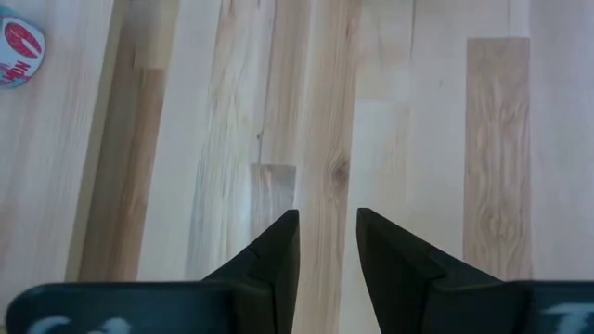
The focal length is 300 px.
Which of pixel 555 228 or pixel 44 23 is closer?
pixel 555 228

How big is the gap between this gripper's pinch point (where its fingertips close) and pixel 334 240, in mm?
137

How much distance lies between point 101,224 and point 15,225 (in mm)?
58

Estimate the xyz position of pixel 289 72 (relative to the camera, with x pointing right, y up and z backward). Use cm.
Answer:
(-1.0, 8.6, -26.7)

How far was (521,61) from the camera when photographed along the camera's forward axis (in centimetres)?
23.8

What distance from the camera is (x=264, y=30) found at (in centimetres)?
27.6

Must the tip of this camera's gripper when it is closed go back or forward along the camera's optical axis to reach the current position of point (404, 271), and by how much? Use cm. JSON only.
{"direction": "back", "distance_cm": 4.2}

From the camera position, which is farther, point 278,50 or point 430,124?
point 278,50

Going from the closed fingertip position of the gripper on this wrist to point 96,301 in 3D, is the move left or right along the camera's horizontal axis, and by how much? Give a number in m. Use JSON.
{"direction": "left", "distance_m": 0.034}

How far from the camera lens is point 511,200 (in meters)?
0.225

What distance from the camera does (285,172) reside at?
0.254 metres

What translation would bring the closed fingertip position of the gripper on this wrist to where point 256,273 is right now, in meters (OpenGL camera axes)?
(-0.019, -0.002, 0.049)

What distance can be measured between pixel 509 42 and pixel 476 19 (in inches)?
1.27

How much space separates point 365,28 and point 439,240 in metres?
0.188

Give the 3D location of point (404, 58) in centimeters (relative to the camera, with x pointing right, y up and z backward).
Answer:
(8.8, 9.4, -25.3)

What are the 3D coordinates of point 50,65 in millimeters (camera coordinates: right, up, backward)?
(-211, 88, -251)

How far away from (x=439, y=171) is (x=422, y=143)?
0.025 metres

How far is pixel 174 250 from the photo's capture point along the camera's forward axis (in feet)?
0.850

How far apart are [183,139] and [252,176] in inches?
2.96

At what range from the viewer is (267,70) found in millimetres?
270

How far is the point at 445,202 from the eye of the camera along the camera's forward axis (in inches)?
9.13

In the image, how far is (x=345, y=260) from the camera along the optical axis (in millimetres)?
237

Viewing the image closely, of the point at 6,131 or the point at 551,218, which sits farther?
the point at 6,131

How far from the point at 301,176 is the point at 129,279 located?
6.93 inches

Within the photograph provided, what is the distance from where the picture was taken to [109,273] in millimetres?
265
